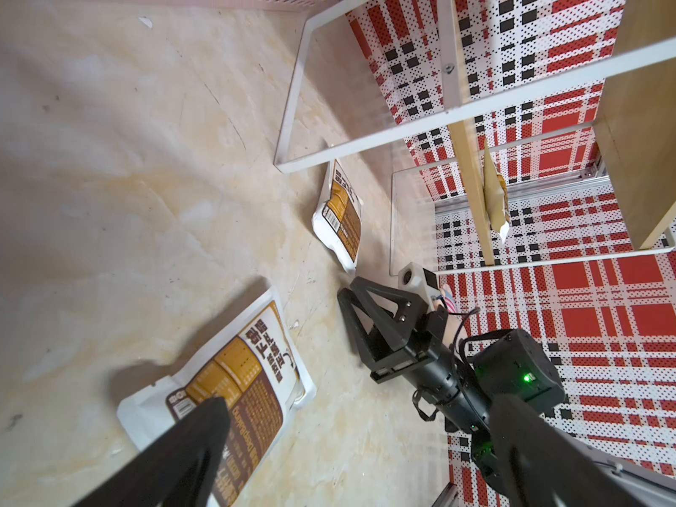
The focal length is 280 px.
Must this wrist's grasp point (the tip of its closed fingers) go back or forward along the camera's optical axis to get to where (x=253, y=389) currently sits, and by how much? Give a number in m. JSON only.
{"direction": "forward", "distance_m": 0.086}

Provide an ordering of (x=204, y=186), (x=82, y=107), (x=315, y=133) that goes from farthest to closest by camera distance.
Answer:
(x=315, y=133), (x=204, y=186), (x=82, y=107)

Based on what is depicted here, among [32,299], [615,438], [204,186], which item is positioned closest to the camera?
[32,299]

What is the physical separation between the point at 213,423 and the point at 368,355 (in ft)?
0.790

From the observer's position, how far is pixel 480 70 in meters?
0.555

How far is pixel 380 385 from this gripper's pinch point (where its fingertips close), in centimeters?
33.3

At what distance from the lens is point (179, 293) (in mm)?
178

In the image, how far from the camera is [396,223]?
0.546 metres

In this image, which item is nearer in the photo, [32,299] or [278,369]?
[32,299]

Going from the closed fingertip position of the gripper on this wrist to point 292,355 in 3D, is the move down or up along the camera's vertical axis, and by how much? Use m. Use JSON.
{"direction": "down", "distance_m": 0.025}

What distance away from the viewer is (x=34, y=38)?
0.137 meters

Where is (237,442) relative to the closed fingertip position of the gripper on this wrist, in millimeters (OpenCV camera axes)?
(-64, 50, 71)

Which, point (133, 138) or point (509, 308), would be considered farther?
point (509, 308)

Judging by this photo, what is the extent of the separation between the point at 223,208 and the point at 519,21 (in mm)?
584

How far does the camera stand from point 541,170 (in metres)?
0.763

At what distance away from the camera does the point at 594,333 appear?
2.137 feet

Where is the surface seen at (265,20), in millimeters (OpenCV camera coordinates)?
(-68, -209, 276)

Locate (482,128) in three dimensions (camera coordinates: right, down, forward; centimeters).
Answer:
(36.0, -29.0, 67.7)

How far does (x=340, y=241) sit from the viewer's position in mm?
307

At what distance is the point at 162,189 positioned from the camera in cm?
17.7

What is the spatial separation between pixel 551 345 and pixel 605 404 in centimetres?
14.6

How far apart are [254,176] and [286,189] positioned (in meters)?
0.040

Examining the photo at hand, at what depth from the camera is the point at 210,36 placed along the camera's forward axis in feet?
0.720

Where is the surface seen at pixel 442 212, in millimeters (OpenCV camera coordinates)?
(358, -132, 942)

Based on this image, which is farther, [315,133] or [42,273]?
[315,133]

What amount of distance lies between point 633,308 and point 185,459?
92.8cm

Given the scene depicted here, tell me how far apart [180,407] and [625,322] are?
2.964 feet
